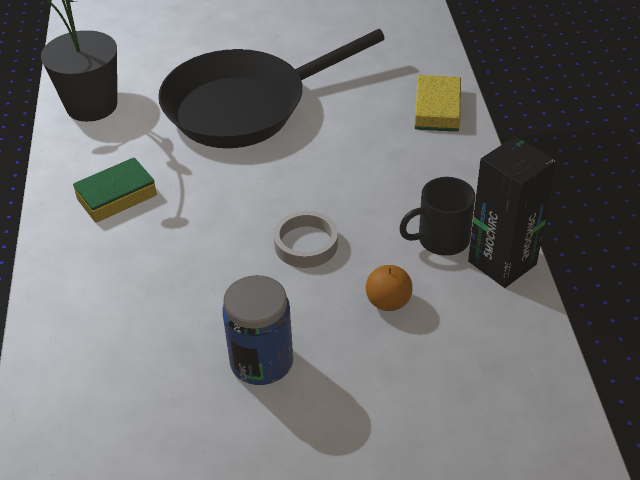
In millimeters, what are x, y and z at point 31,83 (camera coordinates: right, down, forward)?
(-824, -447, 2799)

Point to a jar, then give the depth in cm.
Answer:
[258,329], 117.9 cm

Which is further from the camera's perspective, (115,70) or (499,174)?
(115,70)

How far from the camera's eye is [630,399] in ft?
6.519

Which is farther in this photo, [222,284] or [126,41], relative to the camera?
[126,41]

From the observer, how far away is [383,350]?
4.242ft

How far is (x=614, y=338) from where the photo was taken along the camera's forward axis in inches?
82.61

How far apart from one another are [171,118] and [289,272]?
371mm

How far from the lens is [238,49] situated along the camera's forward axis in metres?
1.711

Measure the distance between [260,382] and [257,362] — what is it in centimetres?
4.2

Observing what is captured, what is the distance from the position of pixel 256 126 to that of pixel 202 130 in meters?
0.089

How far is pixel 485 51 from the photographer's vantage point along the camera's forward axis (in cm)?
285.7

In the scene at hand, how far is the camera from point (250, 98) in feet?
5.508

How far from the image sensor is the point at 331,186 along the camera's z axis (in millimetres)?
1522

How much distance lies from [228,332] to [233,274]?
0.203m

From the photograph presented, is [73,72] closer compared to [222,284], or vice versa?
[222,284]

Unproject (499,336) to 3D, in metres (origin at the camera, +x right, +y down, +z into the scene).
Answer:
(0.239, 0.128, 1.305)

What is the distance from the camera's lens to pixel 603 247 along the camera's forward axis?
2.289 m
